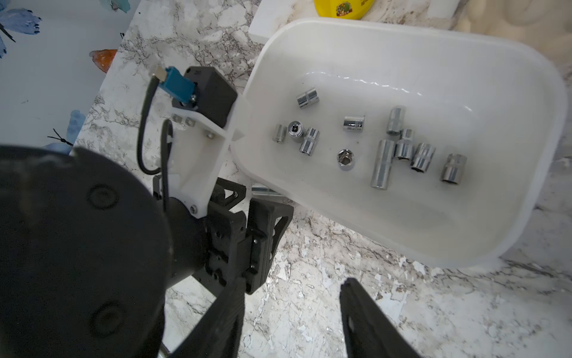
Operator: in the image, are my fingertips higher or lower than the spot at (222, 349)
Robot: higher
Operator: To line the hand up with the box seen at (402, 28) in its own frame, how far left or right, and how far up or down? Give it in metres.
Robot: right: 0.096 m, up: 0.117 m
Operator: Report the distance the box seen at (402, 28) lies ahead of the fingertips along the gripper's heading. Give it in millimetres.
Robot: 142 mm
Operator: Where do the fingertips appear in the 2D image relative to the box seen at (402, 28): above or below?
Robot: below
